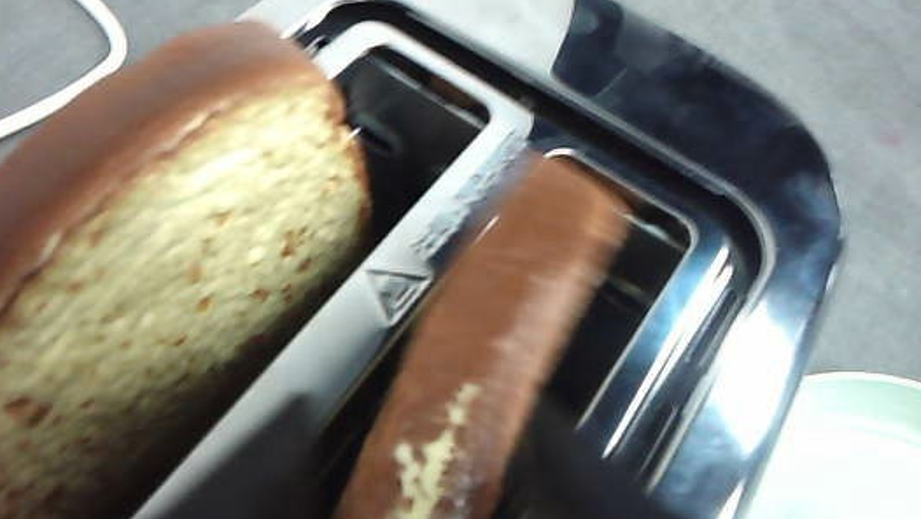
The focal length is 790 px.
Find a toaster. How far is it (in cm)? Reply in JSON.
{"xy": [718, 149], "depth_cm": 18.7}
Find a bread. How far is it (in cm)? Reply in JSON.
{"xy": [482, 327], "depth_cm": 10.9}
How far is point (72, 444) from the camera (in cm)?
14.0
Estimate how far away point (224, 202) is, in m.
0.141
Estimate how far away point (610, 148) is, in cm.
18.6
